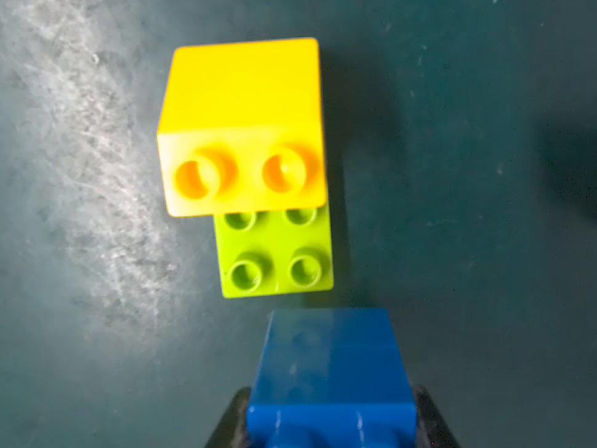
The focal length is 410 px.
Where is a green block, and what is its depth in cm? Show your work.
Position in the image: (271, 244)
Edge pixels: (218, 257), (331, 247)
Size in pixels = sqrt((331 - 218)**2 + (257 - 247)**2) = 113 px
Actual size ~ 3.0 cm
Depth = focal length * actual size / size in pixels = 410 * 3.0 / 113 = 10.9 cm
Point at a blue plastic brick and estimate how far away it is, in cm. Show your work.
Position in the image: (332, 411)
Edge pixels: (248, 431), (415, 431)
Size in pixels = 415 - 248 = 167 px
Actual size ~ 3.1 cm
Depth = focal length * actual size / size in pixels = 410 * 3.1 / 167 = 7.6 cm
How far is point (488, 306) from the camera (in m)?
0.136
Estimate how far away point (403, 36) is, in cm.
11.9
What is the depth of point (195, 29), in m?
0.116
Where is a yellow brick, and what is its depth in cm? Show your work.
Position in the image: (242, 106)
Edge pixels: (158, 133), (321, 122)
Size in pixels = sqrt((321 - 158)**2 + (133 - 122)**2) = 163 px
Actual size ~ 3.1 cm
Depth = focal length * actual size / size in pixels = 410 * 3.1 / 163 = 7.8 cm
